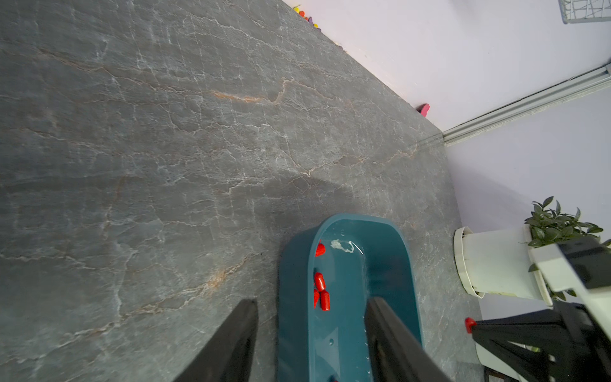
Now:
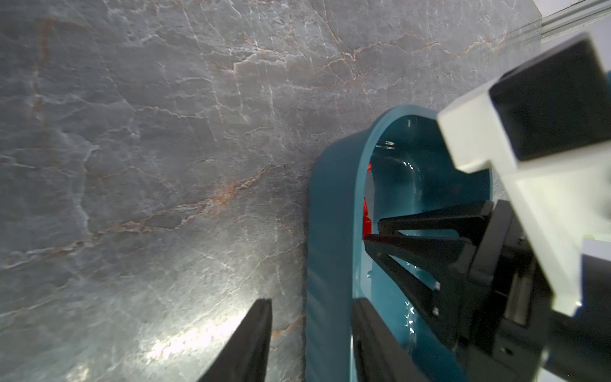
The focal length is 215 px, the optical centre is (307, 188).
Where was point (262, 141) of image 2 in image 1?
[246, 237]
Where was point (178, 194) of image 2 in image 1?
[184, 281]
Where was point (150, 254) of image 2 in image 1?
[158, 331]
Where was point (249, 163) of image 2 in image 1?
[236, 254]
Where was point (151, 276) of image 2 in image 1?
[157, 350]
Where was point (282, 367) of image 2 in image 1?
out of view
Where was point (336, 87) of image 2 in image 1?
[297, 195]
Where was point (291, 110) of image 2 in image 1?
[267, 213]
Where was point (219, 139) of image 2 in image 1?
[216, 239]
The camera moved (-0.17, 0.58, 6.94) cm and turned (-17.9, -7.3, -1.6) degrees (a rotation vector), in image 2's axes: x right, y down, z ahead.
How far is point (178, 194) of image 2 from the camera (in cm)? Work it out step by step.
Match in image 1: (184, 281)
Lens distortion: small, but non-square pixels can throw off triangulation
Depth ≈ 11.7 cm
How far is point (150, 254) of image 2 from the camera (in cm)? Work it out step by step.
Match in image 1: (158, 331)
Lens distortion: small, but non-square pixels can throw off triangulation
Depth ≈ 11.2 cm
